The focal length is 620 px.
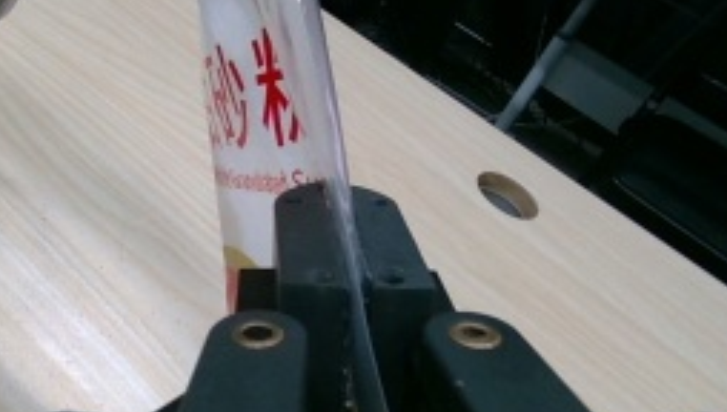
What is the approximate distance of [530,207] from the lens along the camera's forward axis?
1.560ft

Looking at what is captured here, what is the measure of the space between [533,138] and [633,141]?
2.245 ft

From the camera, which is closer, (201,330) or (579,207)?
(201,330)

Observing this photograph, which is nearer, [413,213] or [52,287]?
[52,287]

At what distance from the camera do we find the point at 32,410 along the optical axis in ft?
0.712

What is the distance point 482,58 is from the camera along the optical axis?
2000 millimetres

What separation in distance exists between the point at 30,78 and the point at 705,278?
1.614 feet

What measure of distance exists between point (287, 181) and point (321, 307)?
1.78 inches

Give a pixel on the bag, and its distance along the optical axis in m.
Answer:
[259,70], 0.118 m

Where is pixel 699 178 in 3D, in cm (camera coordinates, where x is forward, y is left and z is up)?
(121.0, -59.7, 5.0)

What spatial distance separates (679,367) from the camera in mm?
406

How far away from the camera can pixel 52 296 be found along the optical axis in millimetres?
254

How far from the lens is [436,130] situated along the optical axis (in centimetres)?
50.0

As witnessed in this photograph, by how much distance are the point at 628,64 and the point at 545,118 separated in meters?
0.266

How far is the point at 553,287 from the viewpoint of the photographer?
16.25 inches

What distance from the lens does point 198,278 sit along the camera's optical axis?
0.295 m

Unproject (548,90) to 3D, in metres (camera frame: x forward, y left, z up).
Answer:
(1.695, -0.471, 0.303)

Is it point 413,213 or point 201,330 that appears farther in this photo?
point 413,213
